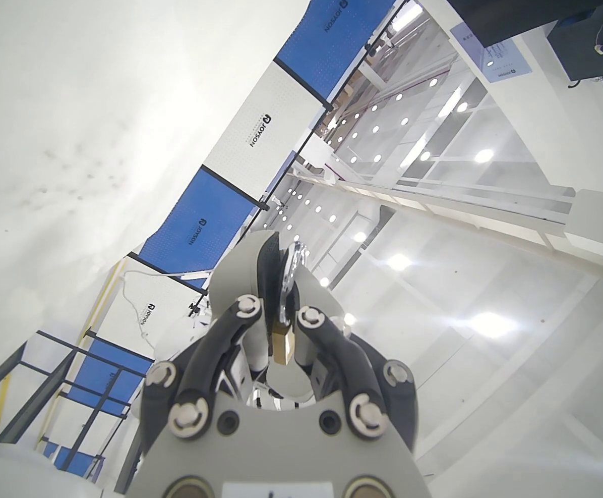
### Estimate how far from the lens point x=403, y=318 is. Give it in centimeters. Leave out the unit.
492.2

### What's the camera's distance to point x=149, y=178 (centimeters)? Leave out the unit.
26.4

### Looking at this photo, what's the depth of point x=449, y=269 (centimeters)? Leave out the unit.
465.0

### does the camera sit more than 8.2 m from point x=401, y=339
No

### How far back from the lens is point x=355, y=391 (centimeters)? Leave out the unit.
6.6

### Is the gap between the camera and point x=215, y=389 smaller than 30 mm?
No

